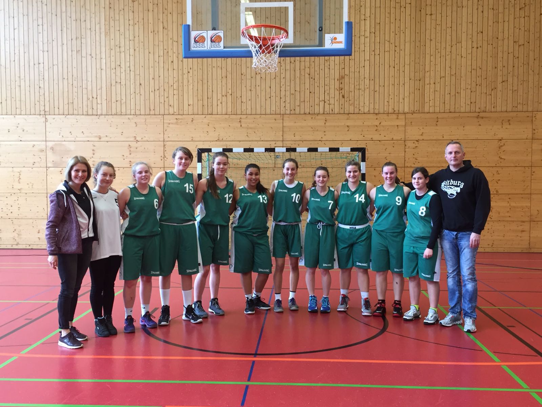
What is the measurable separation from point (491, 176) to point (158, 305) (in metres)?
7.89

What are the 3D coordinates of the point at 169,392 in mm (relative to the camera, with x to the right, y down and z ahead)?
(-695, 1287, 2846)

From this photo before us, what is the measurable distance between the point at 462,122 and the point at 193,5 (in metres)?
6.25

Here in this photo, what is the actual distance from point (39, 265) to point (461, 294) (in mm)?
7156

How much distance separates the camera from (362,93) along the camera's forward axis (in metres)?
9.48

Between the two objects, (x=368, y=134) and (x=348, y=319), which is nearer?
(x=348, y=319)

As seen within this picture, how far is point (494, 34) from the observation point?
928 centimetres

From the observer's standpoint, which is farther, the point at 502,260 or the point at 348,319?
the point at 502,260

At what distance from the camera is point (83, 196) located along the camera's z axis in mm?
3711

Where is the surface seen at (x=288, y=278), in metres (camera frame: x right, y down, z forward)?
(0.30, 1.25, 7.00)

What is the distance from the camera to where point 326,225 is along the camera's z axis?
473 cm

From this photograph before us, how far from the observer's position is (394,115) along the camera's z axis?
945 cm

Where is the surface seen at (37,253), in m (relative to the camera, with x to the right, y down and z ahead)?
(-5.16, 1.10, 9.21)

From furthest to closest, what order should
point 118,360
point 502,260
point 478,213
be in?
point 502,260 > point 478,213 > point 118,360

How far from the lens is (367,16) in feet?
30.8

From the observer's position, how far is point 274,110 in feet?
31.4

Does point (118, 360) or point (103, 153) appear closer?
point (118, 360)

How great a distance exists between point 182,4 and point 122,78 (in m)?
2.18

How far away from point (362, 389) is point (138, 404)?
59.4 inches

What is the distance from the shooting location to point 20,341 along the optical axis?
3.85 metres

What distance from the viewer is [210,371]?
125 inches

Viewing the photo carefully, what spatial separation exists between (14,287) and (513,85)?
10.4 m

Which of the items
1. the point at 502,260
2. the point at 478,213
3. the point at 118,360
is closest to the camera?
the point at 118,360
